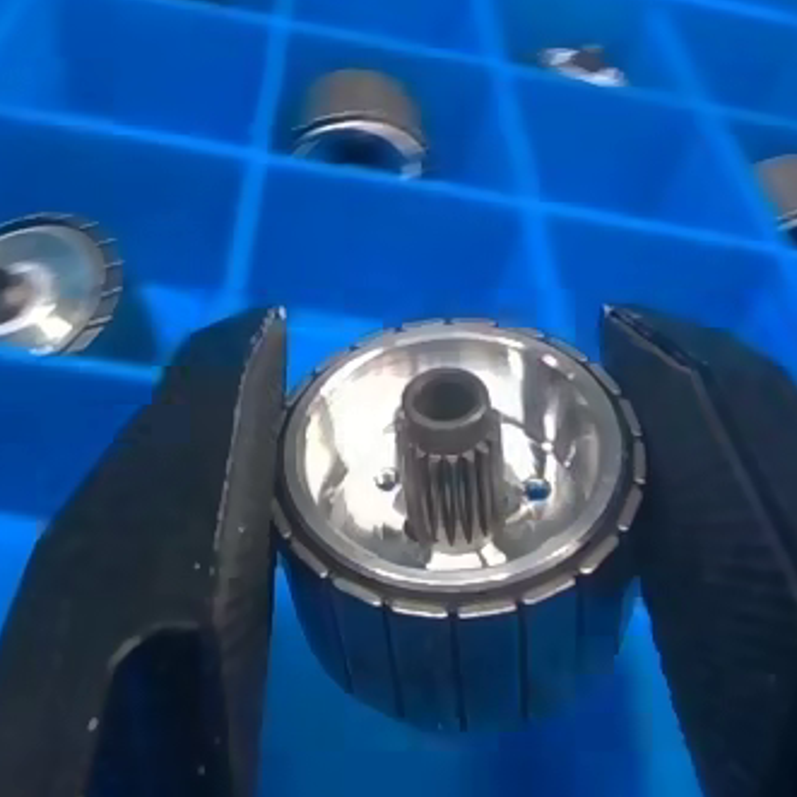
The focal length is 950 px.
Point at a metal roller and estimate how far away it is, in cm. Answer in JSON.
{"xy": [458, 497], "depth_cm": 8.5}
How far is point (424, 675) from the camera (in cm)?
8.7
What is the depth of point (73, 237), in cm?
15.2
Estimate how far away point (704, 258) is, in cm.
17.9
